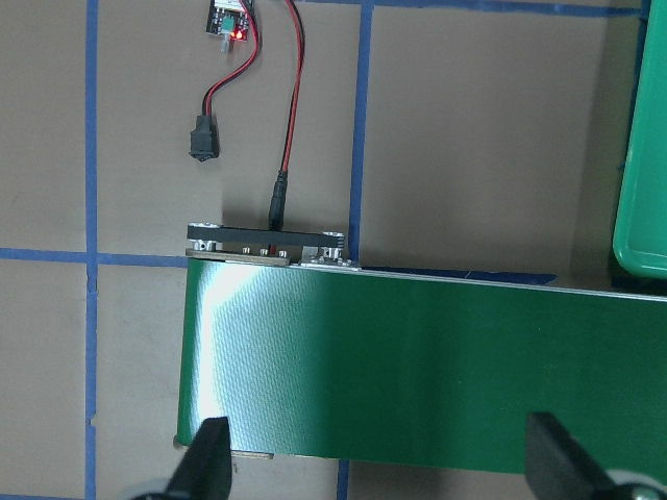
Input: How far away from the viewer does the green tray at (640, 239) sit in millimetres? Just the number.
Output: 433
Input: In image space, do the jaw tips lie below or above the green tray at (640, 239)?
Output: below
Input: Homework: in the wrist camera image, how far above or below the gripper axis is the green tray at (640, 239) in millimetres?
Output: up 38
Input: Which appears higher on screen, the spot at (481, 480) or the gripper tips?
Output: the gripper tips
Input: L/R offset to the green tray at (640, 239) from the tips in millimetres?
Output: right 259
